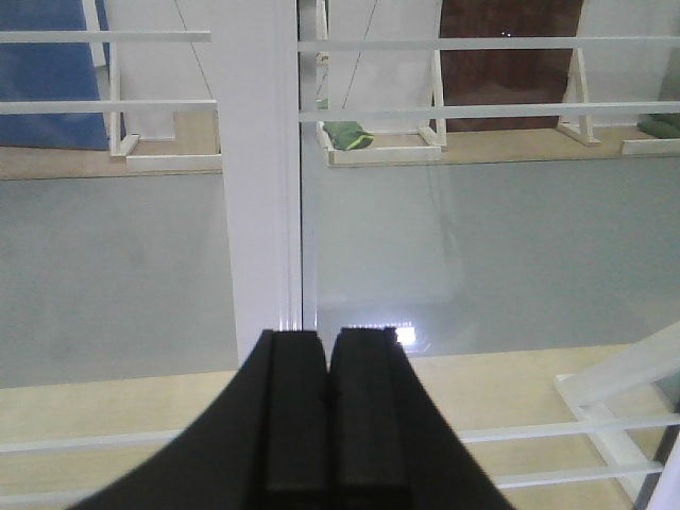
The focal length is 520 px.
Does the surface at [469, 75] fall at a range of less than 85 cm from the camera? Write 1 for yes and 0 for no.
1

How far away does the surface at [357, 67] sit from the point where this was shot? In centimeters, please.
47.4

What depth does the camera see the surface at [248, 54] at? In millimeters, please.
455

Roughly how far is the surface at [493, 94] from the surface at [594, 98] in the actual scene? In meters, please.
0.107

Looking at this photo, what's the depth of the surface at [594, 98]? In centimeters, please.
53.2

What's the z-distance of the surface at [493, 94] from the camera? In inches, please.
20.3

